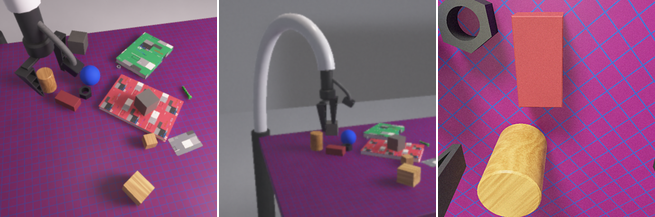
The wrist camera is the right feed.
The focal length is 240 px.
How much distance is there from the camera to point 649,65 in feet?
0.675

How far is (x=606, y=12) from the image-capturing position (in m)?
0.189

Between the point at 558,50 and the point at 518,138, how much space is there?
0.087 metres

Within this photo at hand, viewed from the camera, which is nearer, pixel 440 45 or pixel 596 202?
pixel 440 45

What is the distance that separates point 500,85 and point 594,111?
0.092 metres

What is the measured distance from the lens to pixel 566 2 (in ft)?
0.618

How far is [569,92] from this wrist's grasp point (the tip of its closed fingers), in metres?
0.113

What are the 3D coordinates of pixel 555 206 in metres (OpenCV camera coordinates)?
(0.011, 0.119, 0.292)

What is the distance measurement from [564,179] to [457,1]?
0.664ft

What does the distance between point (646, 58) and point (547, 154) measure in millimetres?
137

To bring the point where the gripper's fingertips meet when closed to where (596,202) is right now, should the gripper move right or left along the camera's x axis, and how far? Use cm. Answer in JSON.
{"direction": "right", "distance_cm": 5.4}

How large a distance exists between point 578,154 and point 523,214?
8.6 centimetres

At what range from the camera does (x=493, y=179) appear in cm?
18.3

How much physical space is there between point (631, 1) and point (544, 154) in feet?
0.487

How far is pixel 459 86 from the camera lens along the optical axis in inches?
8.97

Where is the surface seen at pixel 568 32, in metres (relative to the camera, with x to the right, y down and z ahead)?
(0.018, -0.063, 0.199)

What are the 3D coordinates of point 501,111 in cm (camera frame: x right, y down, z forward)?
(-4.4, 0.3, 23.7)

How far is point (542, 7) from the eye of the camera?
19.1 cm

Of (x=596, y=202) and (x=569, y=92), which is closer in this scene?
(x=569, y=92)

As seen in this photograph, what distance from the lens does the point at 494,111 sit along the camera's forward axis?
0.779 feet

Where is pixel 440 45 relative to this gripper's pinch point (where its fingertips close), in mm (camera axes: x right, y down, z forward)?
(-97, -78, 94)

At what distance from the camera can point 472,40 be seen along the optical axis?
187 mm

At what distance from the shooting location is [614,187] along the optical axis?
0.272m
